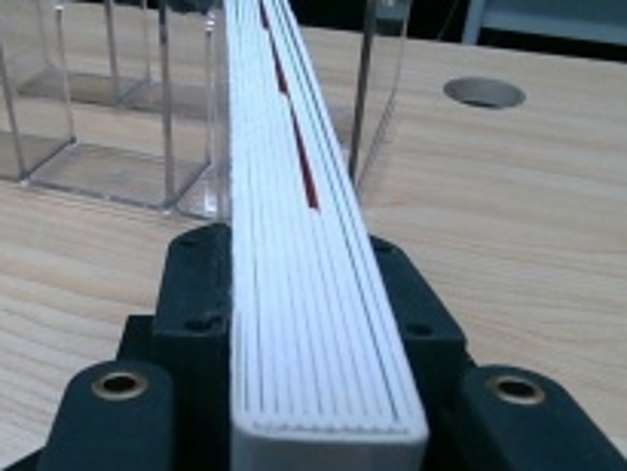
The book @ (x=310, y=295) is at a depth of 78 mm.
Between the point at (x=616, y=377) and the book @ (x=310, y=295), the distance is 197 mm.
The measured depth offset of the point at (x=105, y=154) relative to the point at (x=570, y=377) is 104 mm.
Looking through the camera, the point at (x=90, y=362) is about 227 mm away.
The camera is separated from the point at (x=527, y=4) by 1693 mm.
